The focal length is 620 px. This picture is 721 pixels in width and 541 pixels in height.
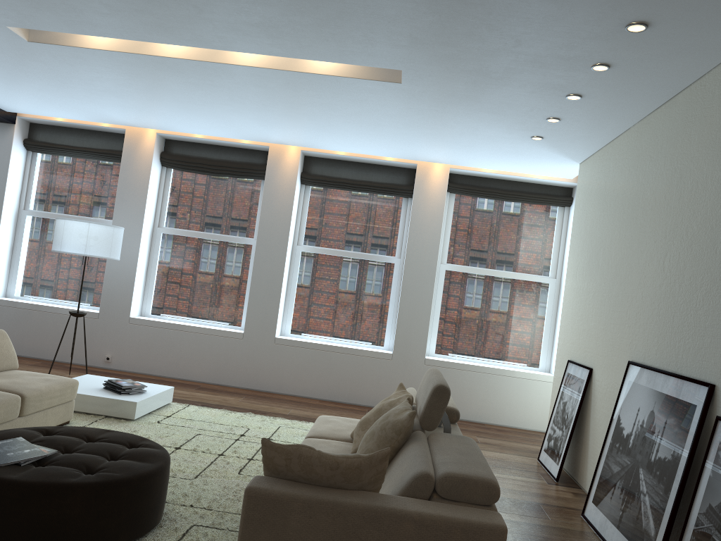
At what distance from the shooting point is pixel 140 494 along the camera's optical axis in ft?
9.94

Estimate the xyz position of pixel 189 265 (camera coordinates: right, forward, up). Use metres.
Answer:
(-2.21, 8.07, 0.07)

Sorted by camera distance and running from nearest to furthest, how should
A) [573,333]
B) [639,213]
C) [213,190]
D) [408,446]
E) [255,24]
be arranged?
[408,446] < [255,24] < [639,213] < [573,333] < [213,190]

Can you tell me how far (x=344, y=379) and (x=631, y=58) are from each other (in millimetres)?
4945

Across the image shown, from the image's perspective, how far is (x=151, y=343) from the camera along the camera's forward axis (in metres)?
7.72

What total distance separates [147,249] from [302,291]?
2.07 meters

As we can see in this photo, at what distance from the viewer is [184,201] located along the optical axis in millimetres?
8150

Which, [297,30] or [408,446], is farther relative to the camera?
[297,30]

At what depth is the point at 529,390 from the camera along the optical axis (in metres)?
7.44

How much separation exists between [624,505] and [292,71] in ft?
12.5

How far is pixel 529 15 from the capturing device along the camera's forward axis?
3.42 metres

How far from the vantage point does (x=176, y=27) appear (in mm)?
4276

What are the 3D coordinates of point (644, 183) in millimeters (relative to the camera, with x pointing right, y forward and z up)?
(2120, 4659, 649)

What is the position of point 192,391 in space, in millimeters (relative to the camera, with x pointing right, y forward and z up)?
(-1900, 7064, -1366)

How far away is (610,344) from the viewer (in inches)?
194

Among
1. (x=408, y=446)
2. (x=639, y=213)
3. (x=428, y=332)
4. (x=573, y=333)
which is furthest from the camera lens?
(x=428, y=332)

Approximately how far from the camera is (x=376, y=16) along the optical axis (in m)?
3.69

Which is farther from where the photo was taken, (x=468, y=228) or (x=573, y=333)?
(x=468, y=228)

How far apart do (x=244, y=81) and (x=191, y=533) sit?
3588mm

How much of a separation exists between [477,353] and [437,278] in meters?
1.06

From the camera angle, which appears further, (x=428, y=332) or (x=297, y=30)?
(x=428, y=332)

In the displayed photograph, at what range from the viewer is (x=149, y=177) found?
7805 millimetres

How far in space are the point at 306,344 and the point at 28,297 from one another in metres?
3.78
